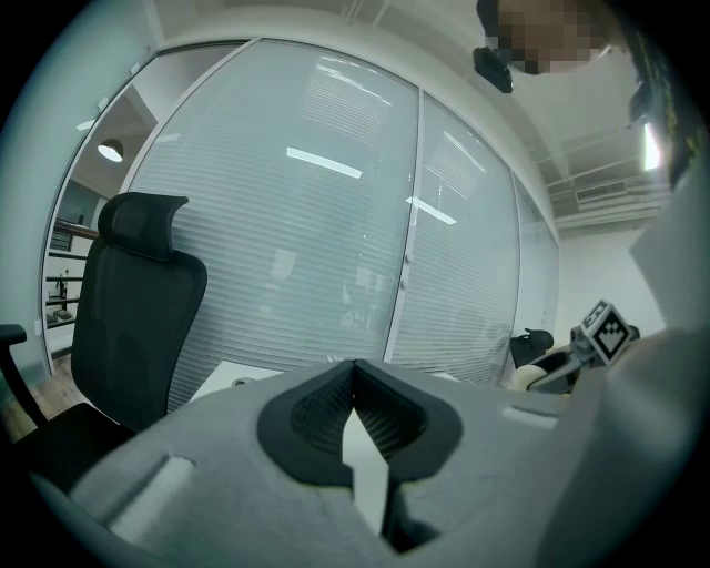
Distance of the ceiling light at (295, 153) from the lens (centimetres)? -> 46.7 centimetres
